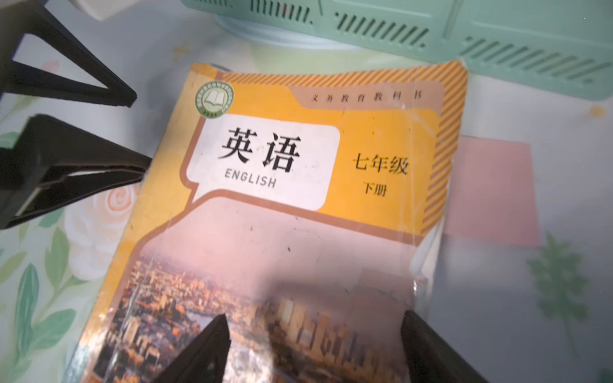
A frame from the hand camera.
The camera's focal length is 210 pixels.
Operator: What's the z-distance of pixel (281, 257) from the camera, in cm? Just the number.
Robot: 11.8
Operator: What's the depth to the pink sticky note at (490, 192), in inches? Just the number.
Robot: 4.4
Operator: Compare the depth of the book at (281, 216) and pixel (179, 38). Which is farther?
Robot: pixel (179, 38)
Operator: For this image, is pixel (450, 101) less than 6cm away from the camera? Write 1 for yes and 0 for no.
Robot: 0
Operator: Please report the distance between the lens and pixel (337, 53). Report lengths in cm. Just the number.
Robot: 15.5
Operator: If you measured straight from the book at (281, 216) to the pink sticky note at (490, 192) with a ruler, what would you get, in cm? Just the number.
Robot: 11.1
